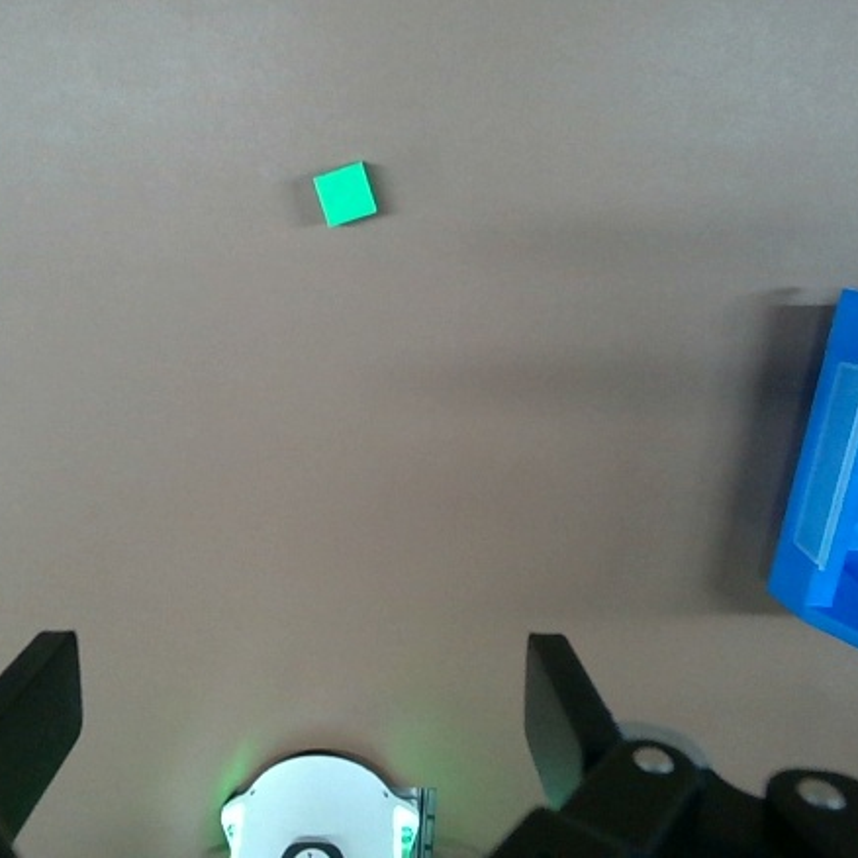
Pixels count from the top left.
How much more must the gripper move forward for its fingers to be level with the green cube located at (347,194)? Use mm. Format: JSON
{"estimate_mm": 364}
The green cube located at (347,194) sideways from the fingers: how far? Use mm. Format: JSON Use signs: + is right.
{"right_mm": 7}
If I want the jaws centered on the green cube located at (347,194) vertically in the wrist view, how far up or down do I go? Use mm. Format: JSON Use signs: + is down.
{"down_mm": -167}
